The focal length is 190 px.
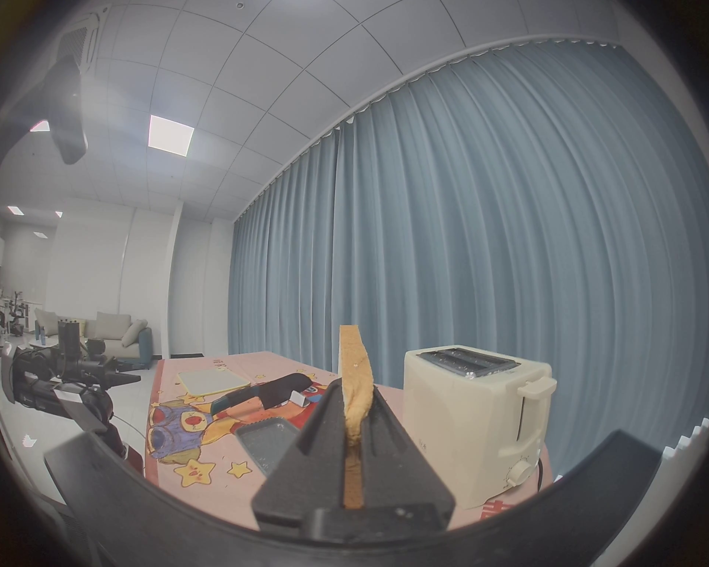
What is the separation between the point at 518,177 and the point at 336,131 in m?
1.771

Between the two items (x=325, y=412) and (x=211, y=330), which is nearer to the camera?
(x=325, y=412)

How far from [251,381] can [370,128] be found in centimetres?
190.5

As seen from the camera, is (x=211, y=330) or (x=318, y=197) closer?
(x=318, y=197)

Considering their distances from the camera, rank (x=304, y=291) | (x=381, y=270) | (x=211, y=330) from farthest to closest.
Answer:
(x=211, y=330)
(x=304, y=291)
(x=381, y=270)

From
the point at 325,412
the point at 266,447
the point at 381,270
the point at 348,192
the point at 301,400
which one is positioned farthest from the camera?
the point at 348,192

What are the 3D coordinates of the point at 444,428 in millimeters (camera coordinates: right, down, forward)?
(109, 177, 186)

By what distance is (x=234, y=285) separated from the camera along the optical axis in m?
3.107

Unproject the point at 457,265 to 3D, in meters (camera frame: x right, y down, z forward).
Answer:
(0.517, -0.091, 0.891)

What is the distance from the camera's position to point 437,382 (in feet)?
0.727

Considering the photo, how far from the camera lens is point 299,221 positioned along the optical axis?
1.860 meters

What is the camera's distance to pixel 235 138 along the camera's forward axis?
1668mm

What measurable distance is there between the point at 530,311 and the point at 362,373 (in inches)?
38.12

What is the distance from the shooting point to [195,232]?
3232 mm

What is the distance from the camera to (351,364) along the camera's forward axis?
9.1 cm

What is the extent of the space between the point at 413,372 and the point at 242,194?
356.4 centimetres

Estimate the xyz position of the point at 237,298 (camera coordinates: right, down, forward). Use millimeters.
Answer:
(-1978, 262, 2946)

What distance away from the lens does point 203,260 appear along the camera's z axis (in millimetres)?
3309

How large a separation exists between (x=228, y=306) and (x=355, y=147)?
3.500 meters

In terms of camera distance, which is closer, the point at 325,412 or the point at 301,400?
the point at 325,412

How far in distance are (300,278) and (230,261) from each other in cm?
272.6

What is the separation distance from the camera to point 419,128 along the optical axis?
1.082m

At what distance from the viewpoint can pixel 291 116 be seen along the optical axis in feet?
5.018
